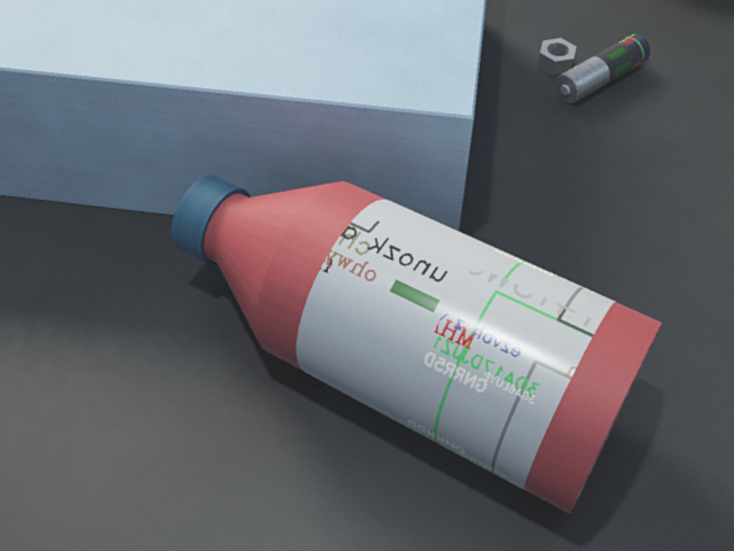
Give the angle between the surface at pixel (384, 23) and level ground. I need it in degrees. 0 degrees
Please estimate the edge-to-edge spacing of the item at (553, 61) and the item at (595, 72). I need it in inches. 0.2 in
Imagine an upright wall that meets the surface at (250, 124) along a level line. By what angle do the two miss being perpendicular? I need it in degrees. 90 degrees
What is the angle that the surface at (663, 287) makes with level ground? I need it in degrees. 0 degrees
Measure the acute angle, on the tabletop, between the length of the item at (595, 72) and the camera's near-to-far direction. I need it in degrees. 51 degrees
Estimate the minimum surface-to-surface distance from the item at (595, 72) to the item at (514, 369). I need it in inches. 5.2 in
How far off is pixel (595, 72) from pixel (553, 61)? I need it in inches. 0.9 in
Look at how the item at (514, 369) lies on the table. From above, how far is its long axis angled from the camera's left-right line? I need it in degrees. 31 degrees
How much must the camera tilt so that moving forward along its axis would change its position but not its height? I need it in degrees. 52 degrees
